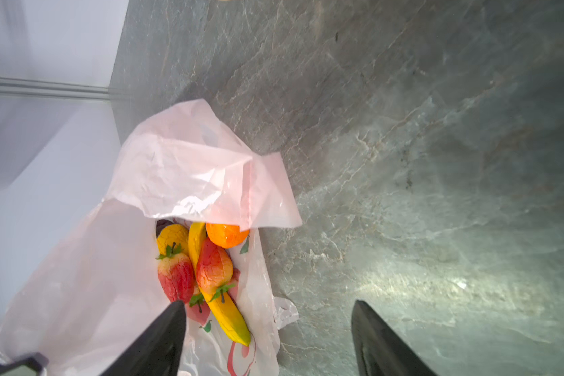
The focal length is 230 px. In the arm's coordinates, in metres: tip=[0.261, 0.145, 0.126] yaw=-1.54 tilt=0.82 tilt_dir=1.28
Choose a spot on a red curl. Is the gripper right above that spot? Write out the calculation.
Red curl: pixel (238, 360)
Spot straight below the gripper: (376, 232)
Offset right in the picture ≈ -0.158 m
Offset up in the picture ≈ -0.228 m
Picture right, in the arm's axes = (cos(yaw), sin(yaw)) = (cos(-1.54), sin(-1.54)) = (0.031, -1.000)
Picture up, in the arm's axes = (-sin(yaw), cos(yaw)) = (1.000, 0.031)
Move = offset right · picture right + offset up · picture up = -0.158 · (0.031, -1.000) + (-0.228) · (1.000, 0.031) = (-0.233, 0.151) m
Goal = tip + move = (0.261, 0.145) + (-0.233, 0.151) = (0.028, 0.296) m
Length of the move = √((-0.233)² + 0.151²) = 0.278 m
Lined up (within 0.02 m)? 0.278 ≥ 0.02, so no
